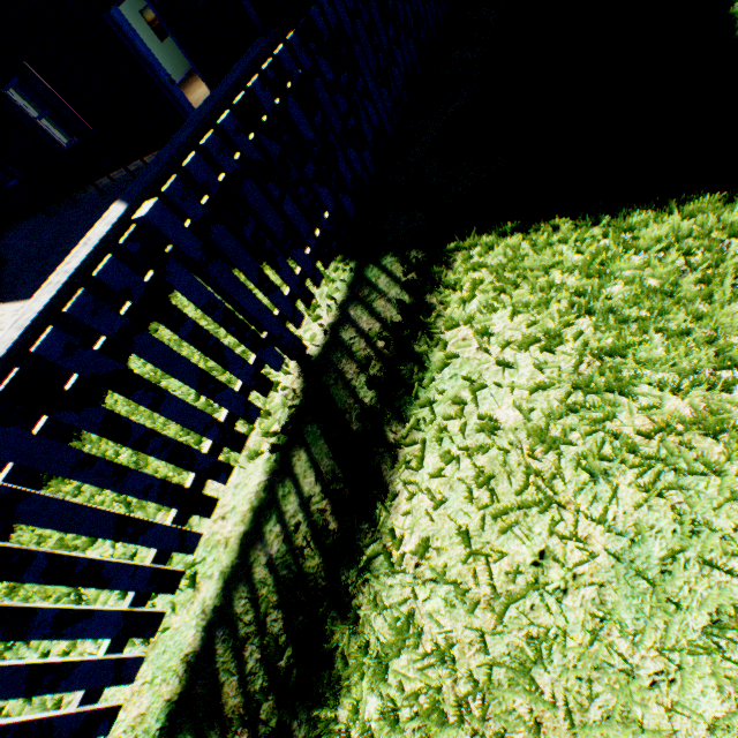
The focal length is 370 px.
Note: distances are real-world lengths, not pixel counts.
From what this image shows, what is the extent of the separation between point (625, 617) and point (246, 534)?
194 cm

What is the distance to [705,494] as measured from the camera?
4.69ft

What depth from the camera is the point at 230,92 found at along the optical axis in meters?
5.67

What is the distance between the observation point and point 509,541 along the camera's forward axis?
5.37 ft

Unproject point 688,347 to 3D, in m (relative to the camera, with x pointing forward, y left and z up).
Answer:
(1.72, -1.49, 0.10)

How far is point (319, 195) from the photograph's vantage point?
2.97 metres

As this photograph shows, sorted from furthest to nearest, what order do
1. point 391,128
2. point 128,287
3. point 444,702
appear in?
1. point 391,128
2. point 128,287
3. point 444,702

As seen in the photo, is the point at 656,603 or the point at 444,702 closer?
the point at 656,603

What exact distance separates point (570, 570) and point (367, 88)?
4.11m

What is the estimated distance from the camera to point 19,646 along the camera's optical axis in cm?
263

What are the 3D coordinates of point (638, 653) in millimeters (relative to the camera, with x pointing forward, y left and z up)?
(1291, -942, -994)

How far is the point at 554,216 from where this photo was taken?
8.09 ft

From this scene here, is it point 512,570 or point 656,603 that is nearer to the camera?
point 656,603

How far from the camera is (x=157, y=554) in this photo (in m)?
2.01

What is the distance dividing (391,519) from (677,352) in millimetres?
1569

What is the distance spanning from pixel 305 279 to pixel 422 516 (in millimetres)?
1950

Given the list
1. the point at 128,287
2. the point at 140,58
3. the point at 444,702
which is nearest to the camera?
the point at 444,702

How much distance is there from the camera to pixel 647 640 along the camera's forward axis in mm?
1297

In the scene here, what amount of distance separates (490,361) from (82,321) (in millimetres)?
2044

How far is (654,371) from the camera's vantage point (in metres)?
1.73

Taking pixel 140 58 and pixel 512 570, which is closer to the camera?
pixel 512 570

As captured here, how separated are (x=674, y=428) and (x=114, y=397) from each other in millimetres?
4467

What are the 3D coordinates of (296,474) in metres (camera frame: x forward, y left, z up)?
(2.34, 0.46, -0.67)
